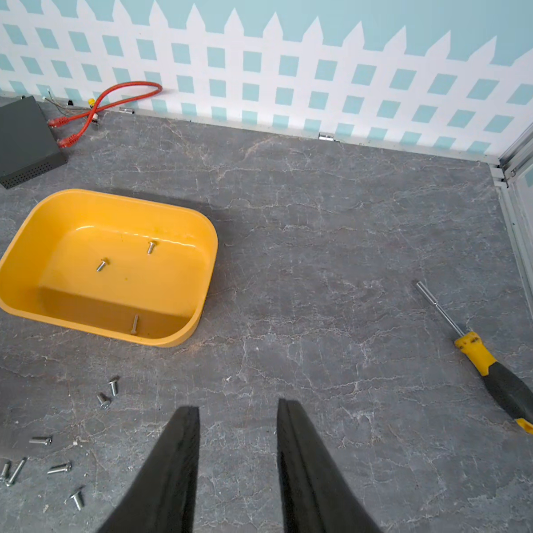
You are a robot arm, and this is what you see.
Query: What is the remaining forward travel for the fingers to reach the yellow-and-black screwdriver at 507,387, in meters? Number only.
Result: 0.176
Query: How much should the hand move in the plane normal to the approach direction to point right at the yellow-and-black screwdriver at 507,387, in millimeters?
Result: right: 296 and down: 180
